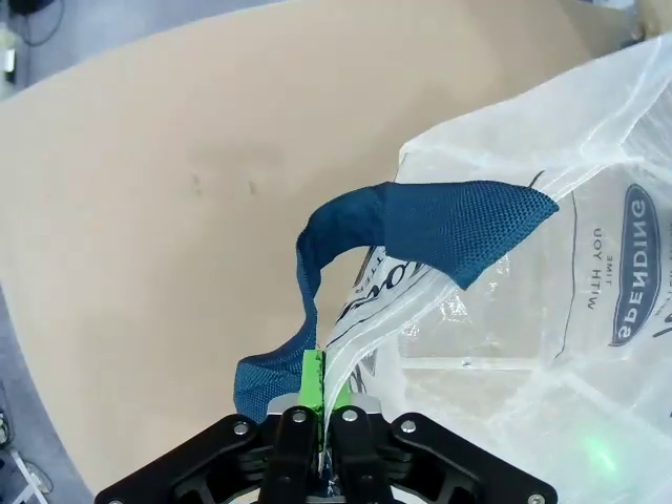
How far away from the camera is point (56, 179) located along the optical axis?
33.7cm

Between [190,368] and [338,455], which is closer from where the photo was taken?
[338,455]

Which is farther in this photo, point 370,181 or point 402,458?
point 370,181

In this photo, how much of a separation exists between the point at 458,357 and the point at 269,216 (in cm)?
22.0

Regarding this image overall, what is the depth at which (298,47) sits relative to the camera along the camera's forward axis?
0.328m

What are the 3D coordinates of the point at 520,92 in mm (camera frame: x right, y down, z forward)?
(188, -190, 343)

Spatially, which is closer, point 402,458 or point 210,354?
point 402,458

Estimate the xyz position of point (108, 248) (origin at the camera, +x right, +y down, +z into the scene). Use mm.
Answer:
(-256, -25, 359)

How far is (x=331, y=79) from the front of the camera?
0.337 meters

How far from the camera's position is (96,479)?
42.3 centimetres

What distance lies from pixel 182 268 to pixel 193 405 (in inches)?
6.48

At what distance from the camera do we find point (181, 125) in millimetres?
339

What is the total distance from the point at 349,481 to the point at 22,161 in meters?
0.498

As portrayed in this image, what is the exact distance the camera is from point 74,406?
0.396m

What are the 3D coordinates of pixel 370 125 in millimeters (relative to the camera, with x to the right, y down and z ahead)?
(26, -142, 349)

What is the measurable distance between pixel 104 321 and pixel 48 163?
0.199m

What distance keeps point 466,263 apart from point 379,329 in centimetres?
3.5

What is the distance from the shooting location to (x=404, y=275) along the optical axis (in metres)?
0.125

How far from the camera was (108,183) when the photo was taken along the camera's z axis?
34.5cm

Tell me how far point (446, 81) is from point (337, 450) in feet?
1.183

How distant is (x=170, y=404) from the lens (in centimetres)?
40.1
